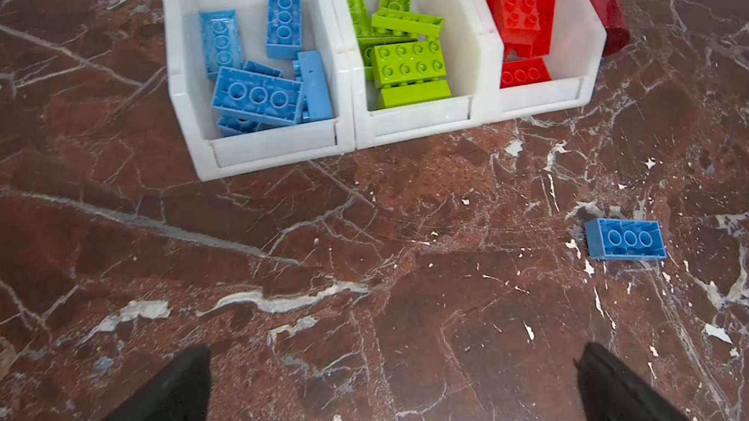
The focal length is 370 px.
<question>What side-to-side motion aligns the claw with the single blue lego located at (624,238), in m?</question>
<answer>0.211 to the right</answer>
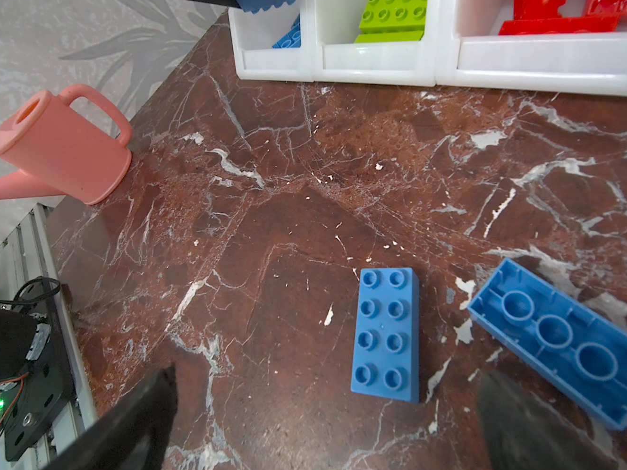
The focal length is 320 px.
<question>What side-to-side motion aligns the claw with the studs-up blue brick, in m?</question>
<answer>0.037 to the right</answer>
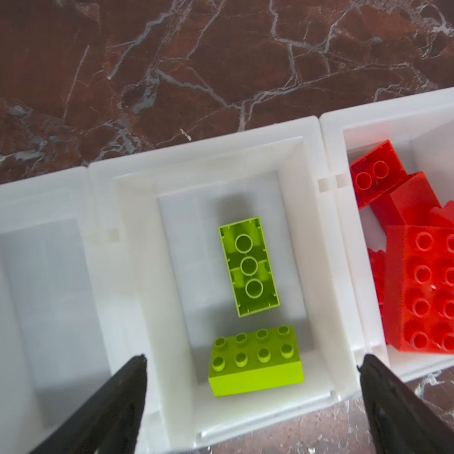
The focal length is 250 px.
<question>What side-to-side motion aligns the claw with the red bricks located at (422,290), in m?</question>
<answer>0.092 to the right</answer>
